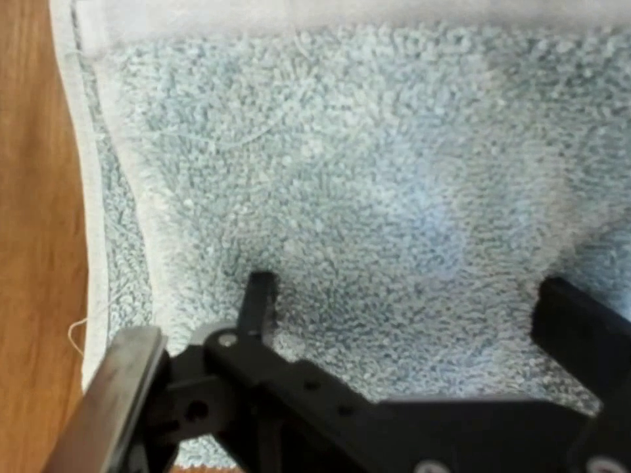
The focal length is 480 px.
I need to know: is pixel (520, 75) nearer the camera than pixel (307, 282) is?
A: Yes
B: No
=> A: Yes
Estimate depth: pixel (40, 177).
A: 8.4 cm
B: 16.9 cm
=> B: 16.9 cm
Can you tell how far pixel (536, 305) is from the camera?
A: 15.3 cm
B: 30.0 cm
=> A: 15.3 cm
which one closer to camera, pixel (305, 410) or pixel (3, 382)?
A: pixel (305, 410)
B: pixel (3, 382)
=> A: pixel (305, 410)
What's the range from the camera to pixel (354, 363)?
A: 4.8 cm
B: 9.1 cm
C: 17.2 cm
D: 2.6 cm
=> C: 17.2 cm
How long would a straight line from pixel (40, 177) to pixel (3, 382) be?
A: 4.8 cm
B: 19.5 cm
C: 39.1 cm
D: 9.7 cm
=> D: 9.7 cm
